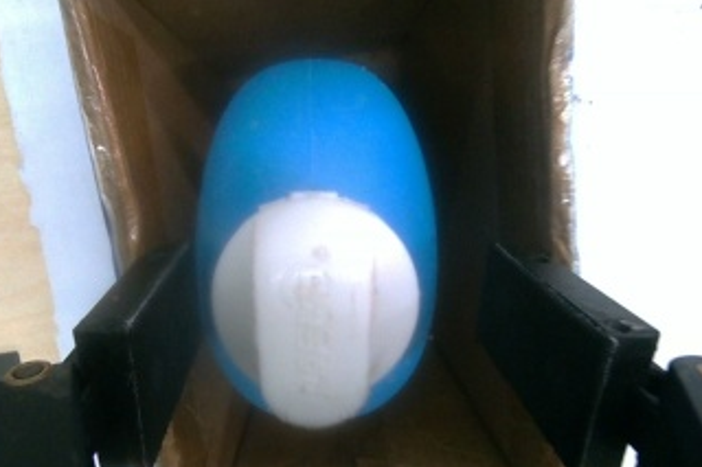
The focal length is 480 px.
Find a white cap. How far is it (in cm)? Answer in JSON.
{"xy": [314, 301], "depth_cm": 6.7}
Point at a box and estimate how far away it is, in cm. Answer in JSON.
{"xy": [446, 459], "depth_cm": 14.7}
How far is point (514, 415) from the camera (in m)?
0.128
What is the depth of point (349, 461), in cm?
15.5
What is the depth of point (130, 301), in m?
0.074
